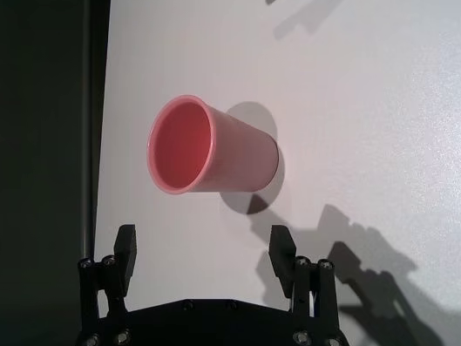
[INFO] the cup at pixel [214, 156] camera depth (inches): 8.2
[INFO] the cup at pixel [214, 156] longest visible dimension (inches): 4.0
